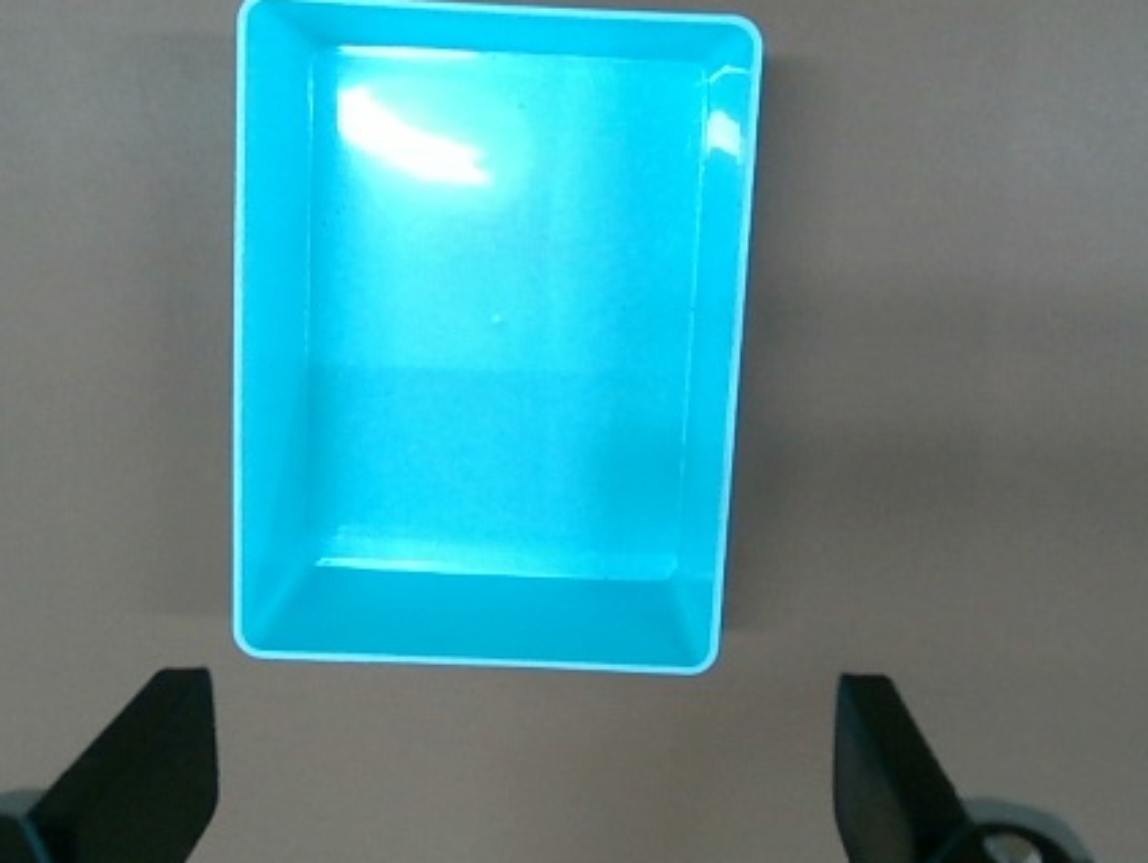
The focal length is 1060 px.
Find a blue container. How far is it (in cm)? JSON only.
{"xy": [493, 200], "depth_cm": 59.6}
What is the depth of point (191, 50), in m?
0.58
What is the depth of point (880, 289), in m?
0.61
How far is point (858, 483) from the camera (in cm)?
62.3
